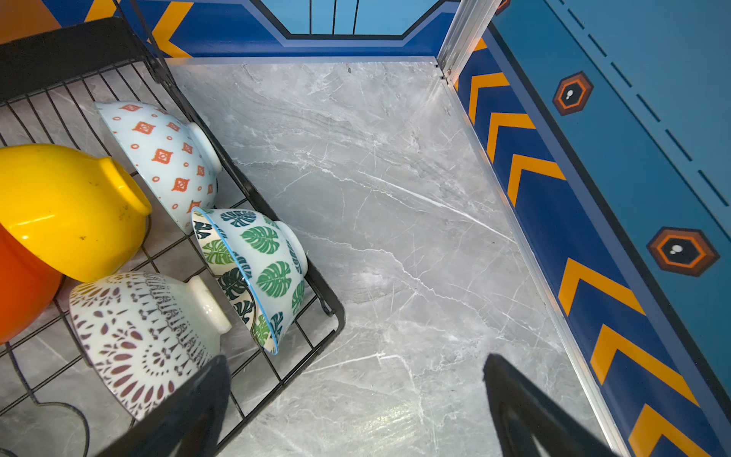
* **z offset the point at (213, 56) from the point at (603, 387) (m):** 0.066
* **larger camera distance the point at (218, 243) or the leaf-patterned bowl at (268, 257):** point at (218, 243)
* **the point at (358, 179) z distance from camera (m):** 0.344
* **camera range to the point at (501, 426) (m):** 0.085
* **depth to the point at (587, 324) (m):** 0.345
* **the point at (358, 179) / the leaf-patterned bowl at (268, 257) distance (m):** 0.196
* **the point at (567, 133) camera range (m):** 0.335
